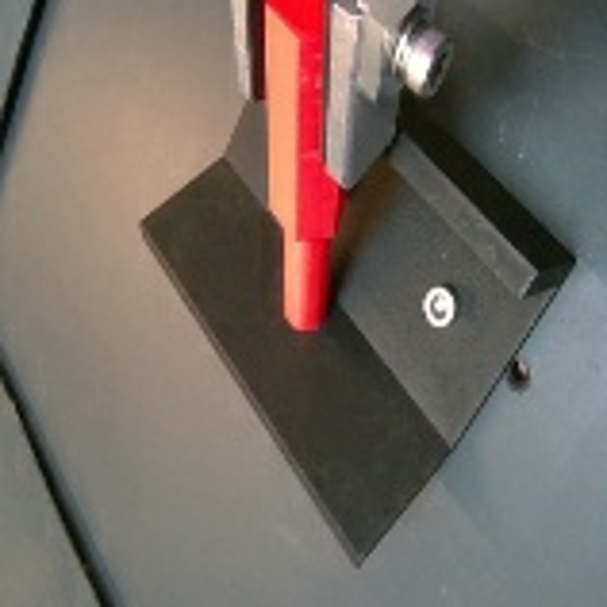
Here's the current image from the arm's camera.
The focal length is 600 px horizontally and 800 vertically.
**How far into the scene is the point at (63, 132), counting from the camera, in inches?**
12.1 inches

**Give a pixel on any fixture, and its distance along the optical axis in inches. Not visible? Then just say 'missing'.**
(393, 397), 7.8 inches

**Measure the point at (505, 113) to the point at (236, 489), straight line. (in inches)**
6.0 inches

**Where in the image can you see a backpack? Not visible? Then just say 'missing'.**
missing

